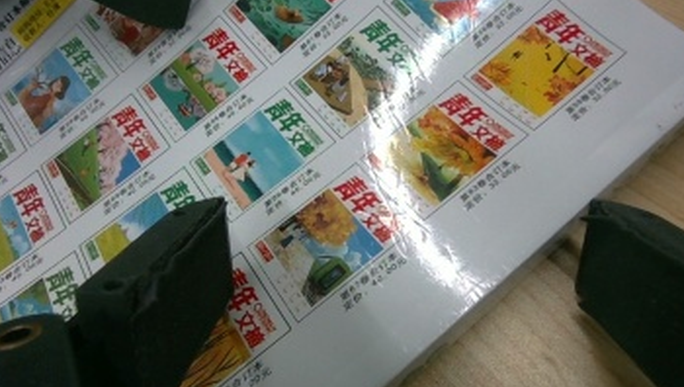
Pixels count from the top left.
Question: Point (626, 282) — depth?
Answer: 73 mm.

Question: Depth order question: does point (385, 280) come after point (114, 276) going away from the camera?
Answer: Yes.

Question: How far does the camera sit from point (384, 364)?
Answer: 99 mm.

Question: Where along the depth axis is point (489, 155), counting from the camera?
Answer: 111 mm.

